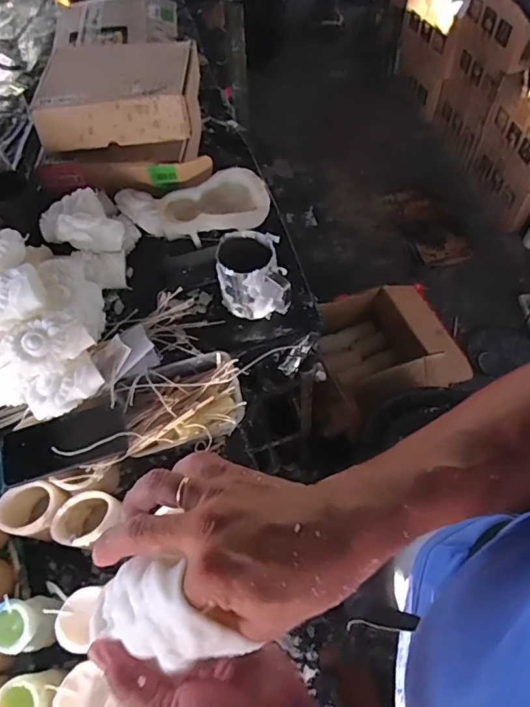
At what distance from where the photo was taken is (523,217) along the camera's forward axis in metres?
1.621

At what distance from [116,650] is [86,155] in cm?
77.7

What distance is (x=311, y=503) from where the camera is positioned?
0.966ft

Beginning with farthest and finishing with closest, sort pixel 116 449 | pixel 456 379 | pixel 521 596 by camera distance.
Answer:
pixel 456 379 → pixel 116 449 → pixel 521 596

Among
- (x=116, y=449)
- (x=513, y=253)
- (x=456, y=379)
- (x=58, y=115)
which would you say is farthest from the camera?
(x=513, y=253)

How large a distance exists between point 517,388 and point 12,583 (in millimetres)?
605

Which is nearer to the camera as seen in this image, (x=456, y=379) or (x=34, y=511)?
(x=34, y=511)

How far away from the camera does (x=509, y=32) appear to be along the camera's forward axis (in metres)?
1.462

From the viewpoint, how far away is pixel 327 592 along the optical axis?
0.271 m

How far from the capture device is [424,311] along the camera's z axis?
4.568 ft

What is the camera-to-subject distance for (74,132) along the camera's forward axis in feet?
2.687

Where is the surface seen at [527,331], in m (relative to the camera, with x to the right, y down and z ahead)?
(0.784, -0.067, 1.498)

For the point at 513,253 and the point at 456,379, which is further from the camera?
the point at 513,253

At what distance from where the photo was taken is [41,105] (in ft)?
2.638

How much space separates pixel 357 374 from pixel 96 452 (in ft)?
3.027

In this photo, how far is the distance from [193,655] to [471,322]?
4.667 ft

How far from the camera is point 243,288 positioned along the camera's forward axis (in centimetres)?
70.4

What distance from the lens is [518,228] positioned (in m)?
1.658

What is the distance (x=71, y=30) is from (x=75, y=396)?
2.733 ft

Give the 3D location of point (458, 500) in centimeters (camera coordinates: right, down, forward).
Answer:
(11.8, 9.0, 30.5)

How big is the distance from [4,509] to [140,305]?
0.340 meters

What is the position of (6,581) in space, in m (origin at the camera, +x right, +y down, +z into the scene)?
(-0.314, 0.276, 0.608)

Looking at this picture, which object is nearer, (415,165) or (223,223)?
(223,223)
